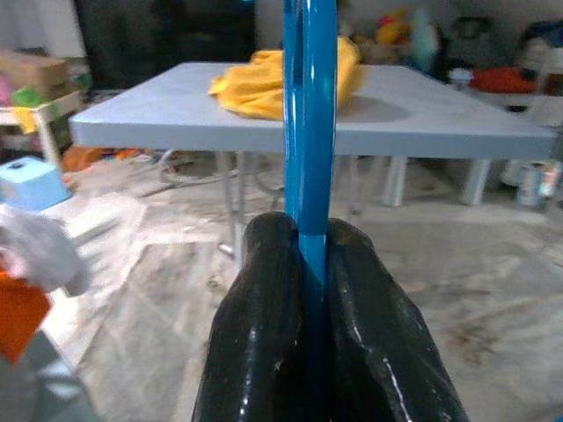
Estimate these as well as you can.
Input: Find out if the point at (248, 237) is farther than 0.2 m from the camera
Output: no
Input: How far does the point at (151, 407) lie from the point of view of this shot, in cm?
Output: Depth: 89.2 cm.
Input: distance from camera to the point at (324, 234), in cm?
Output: Looks like 7.7 cm.
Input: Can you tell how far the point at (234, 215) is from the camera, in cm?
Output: 102.8 cm or so.
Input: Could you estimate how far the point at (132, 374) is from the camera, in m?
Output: Somewhere near 0.968 m.
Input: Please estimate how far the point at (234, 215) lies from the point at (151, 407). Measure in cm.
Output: I get 53.3 cm.
